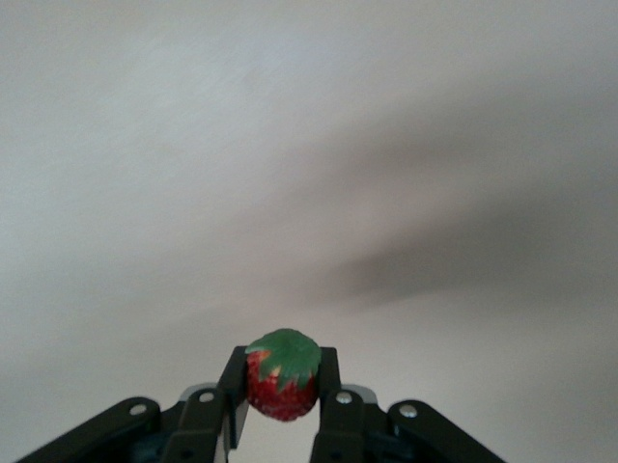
Prompt: Order the strawberry near x=282, y=384 and the point at x=495, y=190 by distance to the camera: which is closest?
Response: the strawberry near x=282, y=384

Prompt: Which is the more faraway one, the point at x=335, y=21 or the point at x=208, y=239?
Response: the point at x=208, y=239

Prompt: What depth would a depth sensor at the camera report for the point at x=186, y=76?
Response: 221 mm

Prompt: the camera and the point at x=317, y=187 less than 300 mm apart? Return a boolean.
Response: true

Prompt: Verify: the point at x=155, y=190 has smaller depth from the camera than the point at x=243, y=385. Return a boolean.
Response: false

Prompt: distance the strawberry near x=282, y=384 and the point at x=335, y=21
Response: 186 mm

